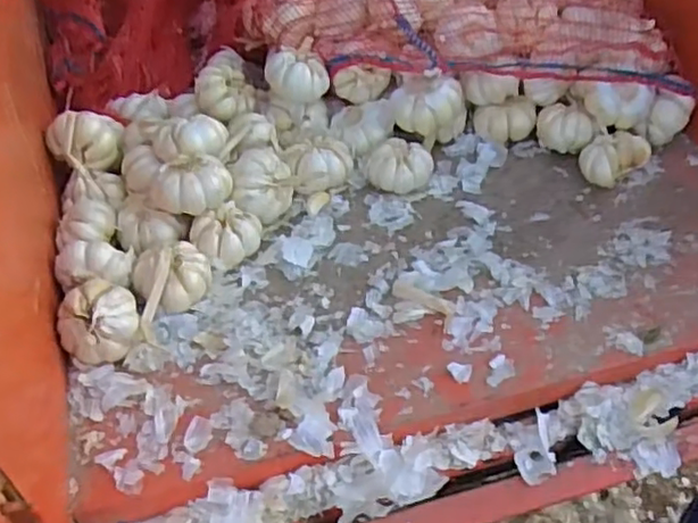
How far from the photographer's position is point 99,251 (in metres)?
0.551

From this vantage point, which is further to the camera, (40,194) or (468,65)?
(468,65)

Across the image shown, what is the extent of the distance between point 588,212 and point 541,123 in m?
0.107

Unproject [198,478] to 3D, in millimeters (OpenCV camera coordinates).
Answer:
(-98, 141, 466)

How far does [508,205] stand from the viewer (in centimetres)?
65.8

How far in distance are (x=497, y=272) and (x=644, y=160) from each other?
0.198 m

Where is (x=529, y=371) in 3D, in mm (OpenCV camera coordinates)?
(130, 79, 517)

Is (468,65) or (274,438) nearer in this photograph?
(274,438)

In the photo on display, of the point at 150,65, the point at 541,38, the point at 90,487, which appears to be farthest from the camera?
the point at 150,65

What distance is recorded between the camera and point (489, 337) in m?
0.540

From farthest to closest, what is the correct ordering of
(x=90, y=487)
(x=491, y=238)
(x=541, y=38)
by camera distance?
(x=541, y=38) → (x=491, y=238) → (x=90, y=487)

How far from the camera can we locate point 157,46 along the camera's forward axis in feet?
2.579

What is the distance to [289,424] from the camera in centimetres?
48.5

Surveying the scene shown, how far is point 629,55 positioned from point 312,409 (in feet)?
1.449

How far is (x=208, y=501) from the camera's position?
0.470m

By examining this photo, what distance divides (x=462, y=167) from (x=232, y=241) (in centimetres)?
23.7

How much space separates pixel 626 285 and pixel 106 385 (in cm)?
40.7

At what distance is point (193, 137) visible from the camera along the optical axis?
622 mm

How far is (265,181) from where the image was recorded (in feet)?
2.044

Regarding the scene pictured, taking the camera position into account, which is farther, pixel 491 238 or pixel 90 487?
pixel 491 238

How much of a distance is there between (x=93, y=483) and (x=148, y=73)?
0.457 meters

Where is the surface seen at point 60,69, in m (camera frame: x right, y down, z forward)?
(-0.291, -0.194, 0.726)

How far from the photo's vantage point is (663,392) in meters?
0.521
